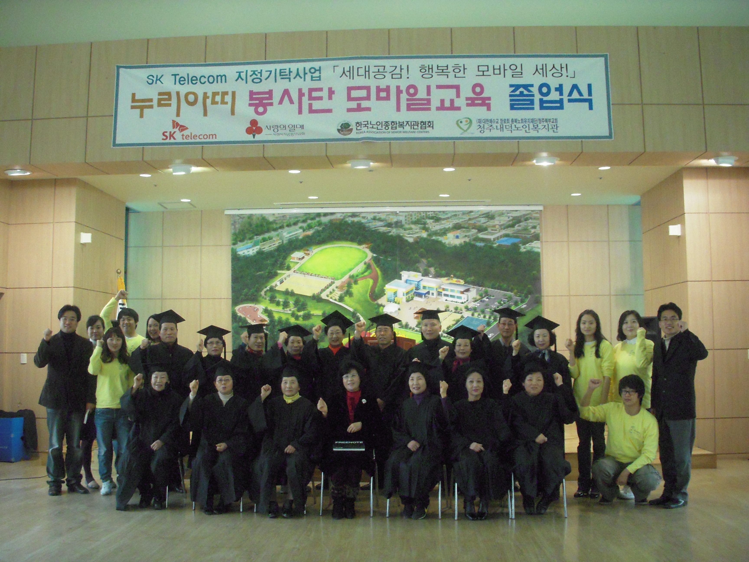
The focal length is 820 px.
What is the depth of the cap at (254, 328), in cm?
782.1
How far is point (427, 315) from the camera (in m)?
7.526
